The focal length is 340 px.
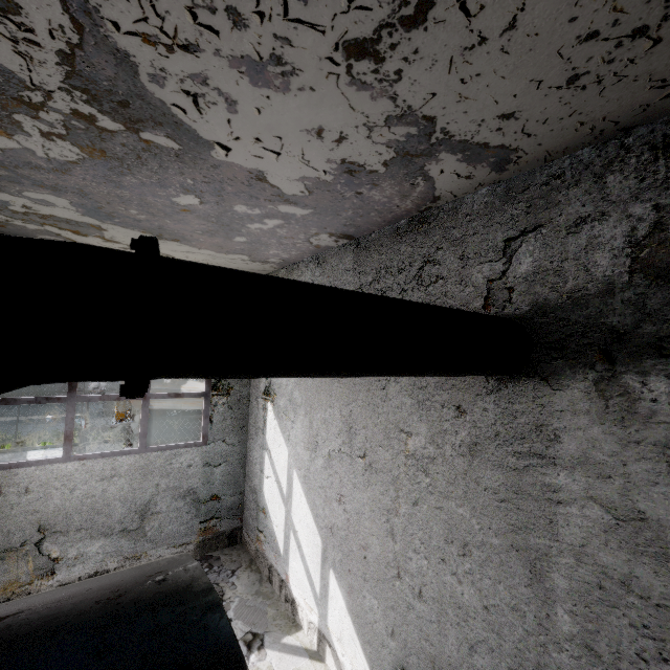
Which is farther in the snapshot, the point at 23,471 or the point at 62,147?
the point at 23,471

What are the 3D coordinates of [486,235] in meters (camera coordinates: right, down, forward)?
(1.64, -1.08, 3.63)

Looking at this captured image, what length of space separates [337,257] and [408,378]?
2.64 m

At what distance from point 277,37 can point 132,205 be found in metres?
3.56

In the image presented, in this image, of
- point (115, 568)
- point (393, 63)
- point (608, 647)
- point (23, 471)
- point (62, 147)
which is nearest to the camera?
point (393, 63)

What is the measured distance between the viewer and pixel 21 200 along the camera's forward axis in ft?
15.1

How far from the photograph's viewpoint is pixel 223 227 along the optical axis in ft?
17.4

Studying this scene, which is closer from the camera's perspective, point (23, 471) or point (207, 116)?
point (207, 116)

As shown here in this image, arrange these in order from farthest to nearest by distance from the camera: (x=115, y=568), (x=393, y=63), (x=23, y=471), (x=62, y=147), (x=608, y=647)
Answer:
(x=115, y=568) > (x=23, y=471) > (x=62, y=147) > (x=608, y=647) > (x=393, y=63)

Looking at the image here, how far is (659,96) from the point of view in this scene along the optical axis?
2.32m

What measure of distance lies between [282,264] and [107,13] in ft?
18.1

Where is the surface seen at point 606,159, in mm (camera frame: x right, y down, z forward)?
(2260, -1459, 2787)

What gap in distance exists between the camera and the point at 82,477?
266 inches

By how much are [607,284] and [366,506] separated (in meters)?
4.02

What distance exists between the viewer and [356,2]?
70.5 inches

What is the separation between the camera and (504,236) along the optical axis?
3465 mm

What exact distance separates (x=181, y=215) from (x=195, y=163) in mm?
1596

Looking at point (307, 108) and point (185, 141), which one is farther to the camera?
point (185, 141)

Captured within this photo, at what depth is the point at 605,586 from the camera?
8.57 feet

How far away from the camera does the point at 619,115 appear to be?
8.26 ft

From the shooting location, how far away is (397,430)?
4496mm

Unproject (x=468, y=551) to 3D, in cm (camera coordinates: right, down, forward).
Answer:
(142, 230, 356)

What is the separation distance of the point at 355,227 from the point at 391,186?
132 centimetres
